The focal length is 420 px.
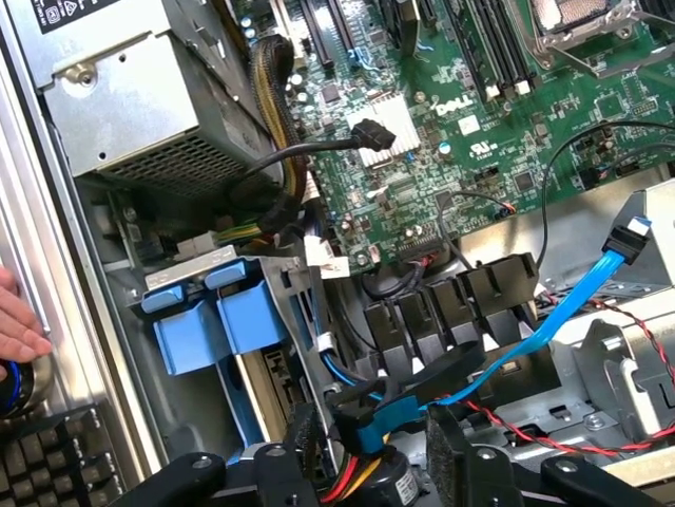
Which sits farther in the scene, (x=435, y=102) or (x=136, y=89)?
(x=435, y=102)

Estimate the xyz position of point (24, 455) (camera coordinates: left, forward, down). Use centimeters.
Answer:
(25.4, 33.4, 16.0)

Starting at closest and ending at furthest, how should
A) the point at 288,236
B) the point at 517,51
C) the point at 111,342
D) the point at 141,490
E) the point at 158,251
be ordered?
the point at 141,490 → the point at 111,342 → the point at 158,251 → the point at 288,236 → the point at 517,51

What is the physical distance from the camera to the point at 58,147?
0.608ft

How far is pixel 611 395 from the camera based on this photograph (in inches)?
7.60

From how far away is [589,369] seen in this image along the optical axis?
209 millimetres

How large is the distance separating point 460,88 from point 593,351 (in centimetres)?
20.8

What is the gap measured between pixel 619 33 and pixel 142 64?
1.050ft

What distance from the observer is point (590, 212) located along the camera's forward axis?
311 mm

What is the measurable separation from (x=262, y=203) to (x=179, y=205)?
6.8 cm

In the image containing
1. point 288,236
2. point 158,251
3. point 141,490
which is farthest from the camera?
point 288,236

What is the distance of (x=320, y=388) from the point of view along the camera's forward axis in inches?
8.05

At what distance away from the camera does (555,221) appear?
1.029ft

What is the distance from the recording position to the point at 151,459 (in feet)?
0.570

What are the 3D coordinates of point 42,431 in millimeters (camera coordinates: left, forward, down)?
(236, 329, 139)

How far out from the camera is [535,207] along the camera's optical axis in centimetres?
30.4

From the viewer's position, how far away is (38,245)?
0.372m

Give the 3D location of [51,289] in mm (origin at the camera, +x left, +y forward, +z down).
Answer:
(257, 370, 28)

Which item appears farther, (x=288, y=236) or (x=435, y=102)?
(x=435, y=102)

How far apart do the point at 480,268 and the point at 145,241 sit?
7.15 inches

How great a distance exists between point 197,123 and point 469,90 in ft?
0.711
